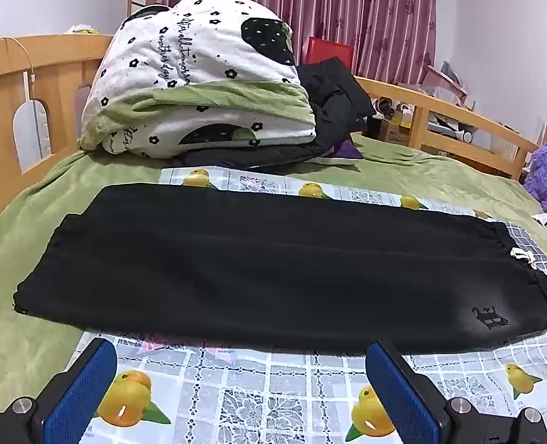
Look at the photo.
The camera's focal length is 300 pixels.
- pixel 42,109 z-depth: 56.0 cm
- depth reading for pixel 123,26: 69.6 cm
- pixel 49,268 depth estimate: 32.7 cm
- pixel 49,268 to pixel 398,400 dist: 42.7 cm
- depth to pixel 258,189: 64.0 cm
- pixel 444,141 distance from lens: 113.8 cm
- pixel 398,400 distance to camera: 7.9 cm
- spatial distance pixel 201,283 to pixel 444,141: 122.8 cm
